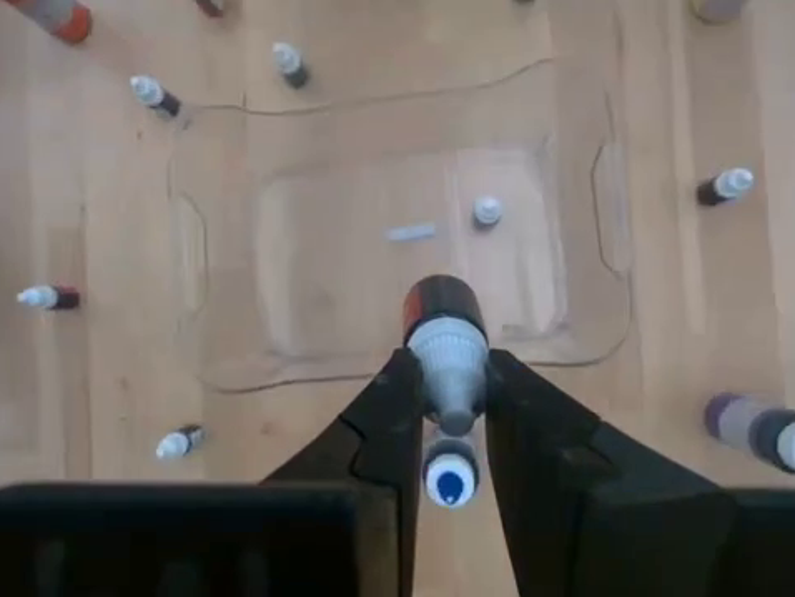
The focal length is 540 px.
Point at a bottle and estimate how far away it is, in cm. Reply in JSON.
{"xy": [764, 429], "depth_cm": 32.2}
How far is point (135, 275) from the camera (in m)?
0.426
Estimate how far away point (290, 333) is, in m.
0.412
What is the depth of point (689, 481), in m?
0.059
